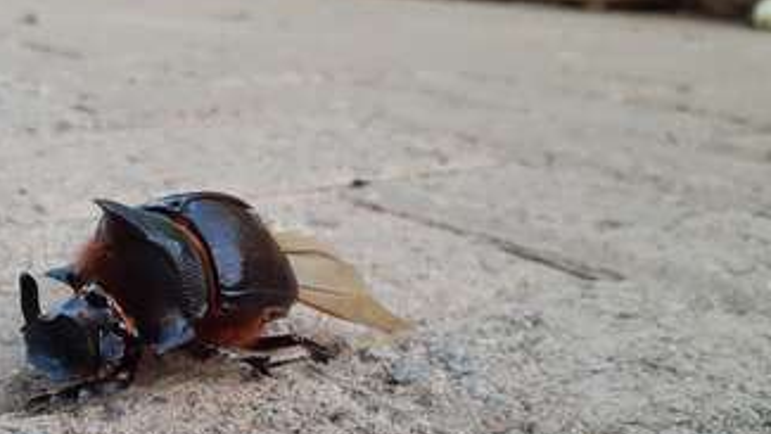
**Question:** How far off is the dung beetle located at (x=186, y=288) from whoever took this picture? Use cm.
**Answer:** Approx. 18.9 centimeters.

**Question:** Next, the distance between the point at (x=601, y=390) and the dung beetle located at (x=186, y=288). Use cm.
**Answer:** Approx. 5.3 centimeters.

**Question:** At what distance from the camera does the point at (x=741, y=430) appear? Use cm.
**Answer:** Approx. 19.4 centimeters.

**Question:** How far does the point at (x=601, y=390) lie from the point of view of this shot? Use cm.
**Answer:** Approx. 20.4 centimeters.

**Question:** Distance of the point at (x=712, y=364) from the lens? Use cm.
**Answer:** Approx. 21.2 centimeters.

